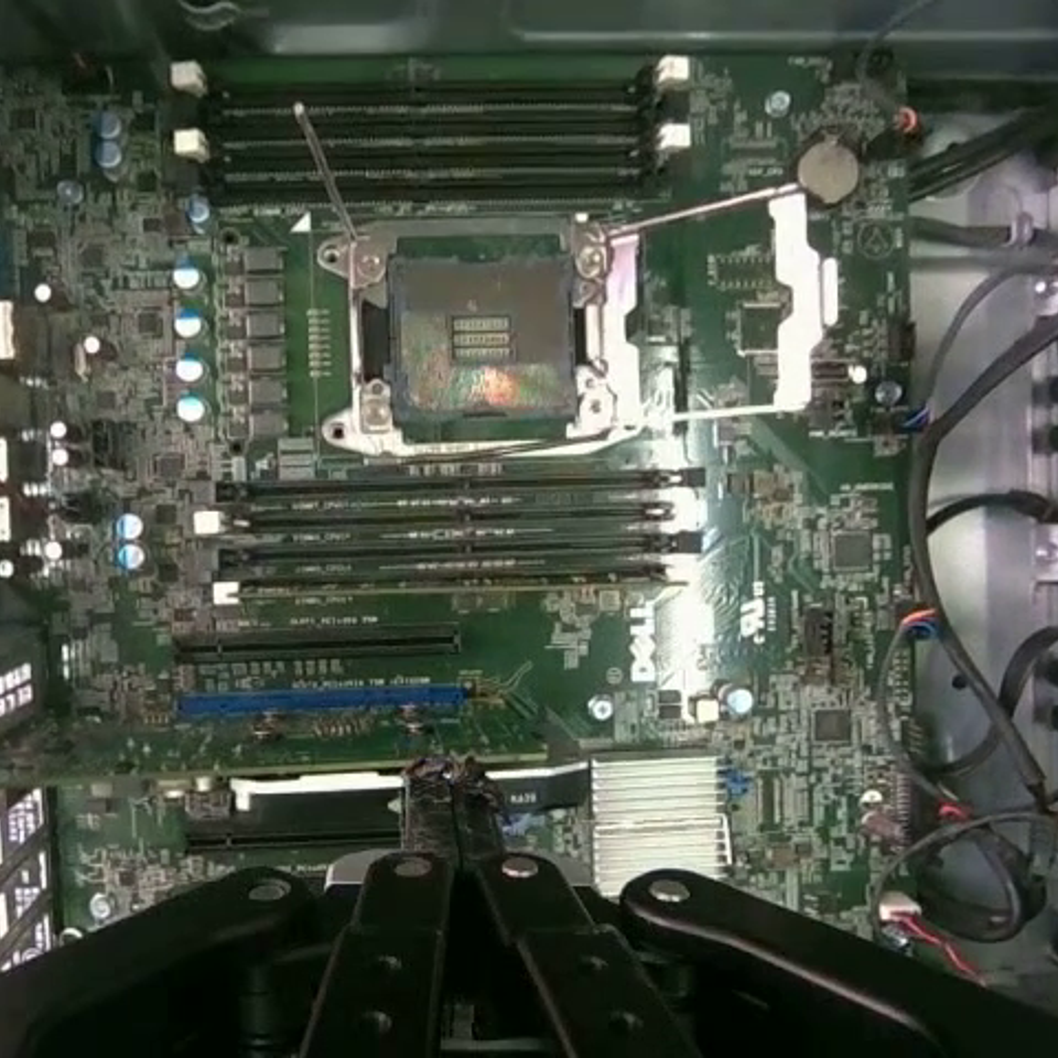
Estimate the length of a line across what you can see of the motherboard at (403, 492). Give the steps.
Actual size ~ 27.5 cm
Edge pixels: (51, 492), (900, 492)
Apparent size = 900 - 51 = 849 px
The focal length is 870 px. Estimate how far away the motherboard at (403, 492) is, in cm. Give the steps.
Depth = focal length * actual size / apparent size = 870 * 27.5 / 849 = 28.2 cm
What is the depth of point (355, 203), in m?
0.274
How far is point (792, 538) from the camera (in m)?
0.284
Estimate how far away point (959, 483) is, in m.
0.298
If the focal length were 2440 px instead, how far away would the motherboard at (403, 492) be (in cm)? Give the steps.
Depth = focal length * actual size / apparent size = 2440 * 27.5 / 849 = 79.0 cm
